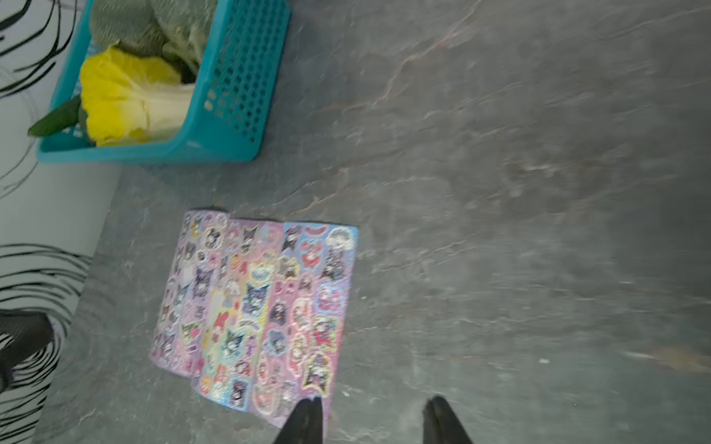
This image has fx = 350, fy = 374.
Out of the point at (x=638, y=198) and the point at (x=216, y=143), which is closer in?
the point at (x=638, y=198)
nearer the camera? the point at (x=323, y=133) or the point at (x=451, y=395)
the point at (x=451, y=395)
Say the depth of the point at (x=517, y=39). No need to be exact. Write numbers in words.
two hundred seventy millimetres
